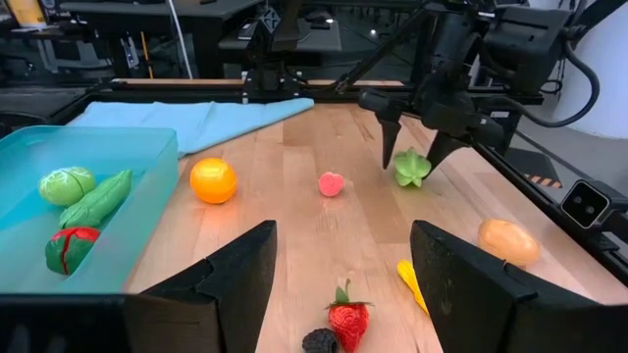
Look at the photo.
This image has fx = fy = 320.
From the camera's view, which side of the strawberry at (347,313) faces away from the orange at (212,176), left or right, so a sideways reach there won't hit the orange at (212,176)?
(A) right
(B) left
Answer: A
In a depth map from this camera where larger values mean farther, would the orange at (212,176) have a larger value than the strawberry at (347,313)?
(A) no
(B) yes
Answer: B
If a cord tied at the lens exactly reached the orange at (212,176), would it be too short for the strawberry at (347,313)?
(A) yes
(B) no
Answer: B
